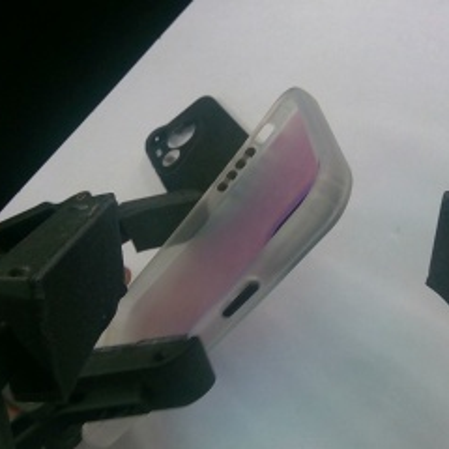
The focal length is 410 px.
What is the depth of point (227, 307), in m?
0.112
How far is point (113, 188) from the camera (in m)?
0.379
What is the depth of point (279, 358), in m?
0.213
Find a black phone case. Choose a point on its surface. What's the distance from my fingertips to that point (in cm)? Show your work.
Where the fingertips would meet: pixel (280, 248), depth ≈ 11.2 cm
Black phone case: pixel (193, 141), depth ≈ 33.8 cm
Forward = object depth - fingertip depth = 33.8 - 11.2 = 22.6 cm
Right of the fingertips ≈ -5.4 cm
Down from the fingertips ≈ -7.5 cm
Straight-line distance = √(forward² + right² + down²) = √(22.6² + (-5.4)² + (-7.5)²) = 24.4 cm
